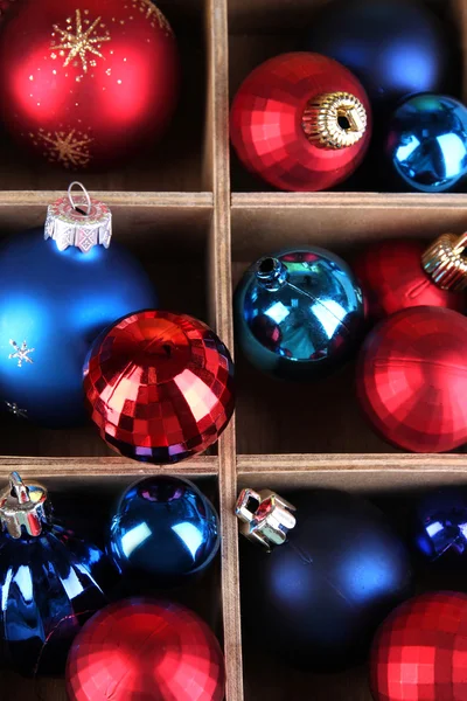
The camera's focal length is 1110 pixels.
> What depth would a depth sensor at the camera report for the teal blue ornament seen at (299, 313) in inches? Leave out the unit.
15.7
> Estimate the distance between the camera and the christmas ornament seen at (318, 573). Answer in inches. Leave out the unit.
15.0
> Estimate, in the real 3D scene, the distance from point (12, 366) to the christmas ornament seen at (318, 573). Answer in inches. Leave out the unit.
5.1
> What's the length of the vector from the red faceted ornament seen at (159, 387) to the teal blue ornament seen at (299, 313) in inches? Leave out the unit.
2.9
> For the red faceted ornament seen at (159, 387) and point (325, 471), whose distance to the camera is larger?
point (325, 471)
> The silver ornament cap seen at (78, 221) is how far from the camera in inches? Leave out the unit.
15.2
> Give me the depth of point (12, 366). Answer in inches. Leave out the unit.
15.4
